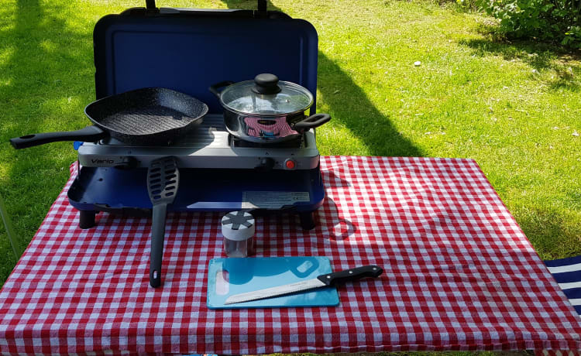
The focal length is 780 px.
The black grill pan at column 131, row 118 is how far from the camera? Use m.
Approximately 1.647m.
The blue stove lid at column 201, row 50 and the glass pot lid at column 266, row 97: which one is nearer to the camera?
That would be the glass pot lid.
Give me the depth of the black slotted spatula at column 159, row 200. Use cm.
148.3cm.
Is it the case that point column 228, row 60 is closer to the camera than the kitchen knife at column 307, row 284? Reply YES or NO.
NO.
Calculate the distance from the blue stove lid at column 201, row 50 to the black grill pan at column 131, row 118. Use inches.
Roughly 10.6in in a straight line.
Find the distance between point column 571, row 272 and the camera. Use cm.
Estimated at 187.5cm.
